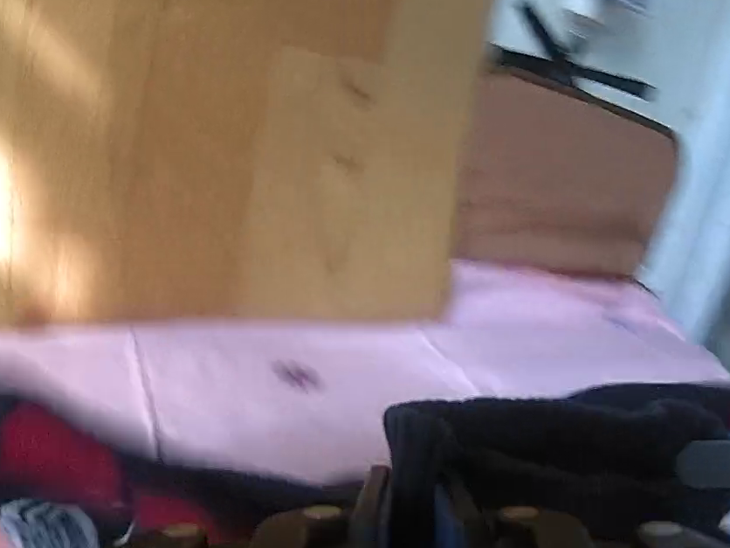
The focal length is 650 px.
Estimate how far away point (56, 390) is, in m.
0.355
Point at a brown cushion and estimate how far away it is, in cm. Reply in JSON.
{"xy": [563, 177], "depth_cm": 62.8}
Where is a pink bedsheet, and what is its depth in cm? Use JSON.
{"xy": [238, 394], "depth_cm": 41.4}
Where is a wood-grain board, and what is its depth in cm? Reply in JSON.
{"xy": [73, 24], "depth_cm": 34.1}
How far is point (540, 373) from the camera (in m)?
0.541
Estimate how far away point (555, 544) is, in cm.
8.5
